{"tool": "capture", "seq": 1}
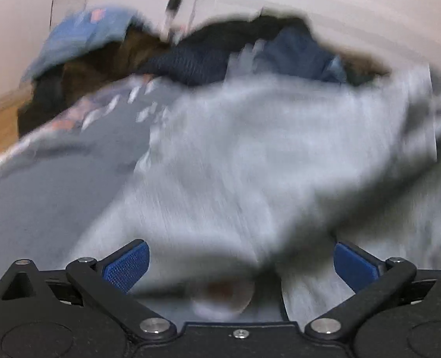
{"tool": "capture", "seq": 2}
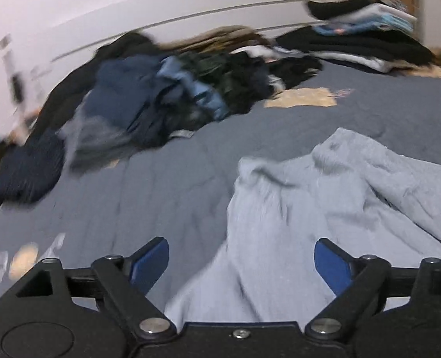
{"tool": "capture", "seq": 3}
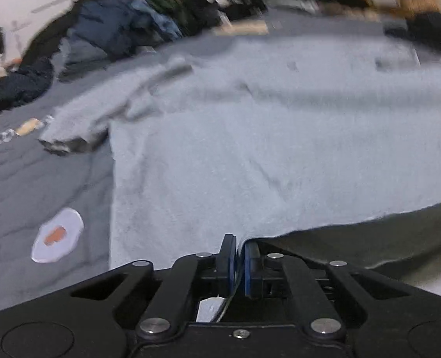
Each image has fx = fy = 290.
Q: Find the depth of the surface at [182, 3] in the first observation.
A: roughly 1.75 m
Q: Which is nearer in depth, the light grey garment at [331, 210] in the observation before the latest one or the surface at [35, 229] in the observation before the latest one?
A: the light grey garment at [331, 210] in the observation before the latest one
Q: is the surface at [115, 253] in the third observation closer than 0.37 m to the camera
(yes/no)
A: yes
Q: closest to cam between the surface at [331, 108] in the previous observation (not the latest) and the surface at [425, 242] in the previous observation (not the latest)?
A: the surface at [425, 242] in the previous observation (not the latest)
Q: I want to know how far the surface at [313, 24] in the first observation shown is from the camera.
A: roughly 1.60 m
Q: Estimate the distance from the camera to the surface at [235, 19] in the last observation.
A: roughly 1.02 m
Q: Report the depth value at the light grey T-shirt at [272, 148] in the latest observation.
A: roughly 0.31 m
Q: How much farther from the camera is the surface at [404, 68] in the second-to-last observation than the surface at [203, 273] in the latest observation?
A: 0.75 m
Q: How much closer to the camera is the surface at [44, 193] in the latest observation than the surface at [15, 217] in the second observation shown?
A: 0.17 m
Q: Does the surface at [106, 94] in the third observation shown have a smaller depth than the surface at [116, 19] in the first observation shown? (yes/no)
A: yes
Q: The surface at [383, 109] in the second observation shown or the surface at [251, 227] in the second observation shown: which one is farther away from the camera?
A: the surface at [383, 109] in the second observation shown
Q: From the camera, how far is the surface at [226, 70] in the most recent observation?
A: roughly 0.53 m
